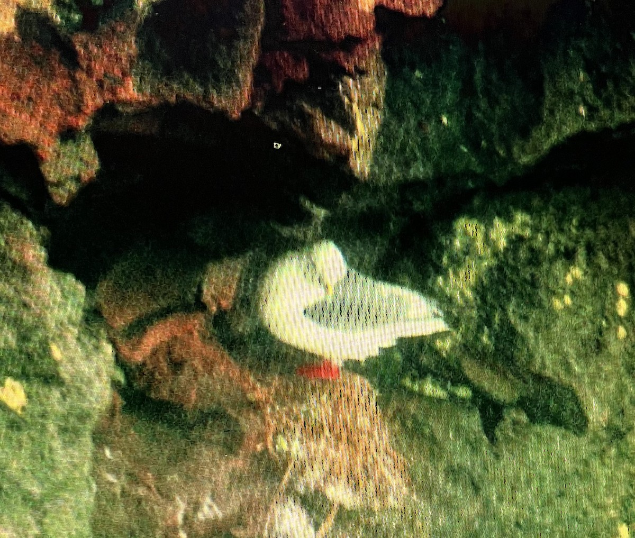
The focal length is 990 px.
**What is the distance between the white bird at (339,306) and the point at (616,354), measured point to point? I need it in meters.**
That's roughly 0.43 m.

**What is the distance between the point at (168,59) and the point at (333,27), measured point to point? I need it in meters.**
That's roughly 0.25 m.

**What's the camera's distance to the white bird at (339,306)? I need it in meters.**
Approximately 1.59 m.

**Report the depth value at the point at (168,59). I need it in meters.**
Looks like 1.45 m.

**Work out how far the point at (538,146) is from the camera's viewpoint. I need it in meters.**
I'd say 1.45 m.

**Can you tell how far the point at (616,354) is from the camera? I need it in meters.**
1.50 m, roughly.

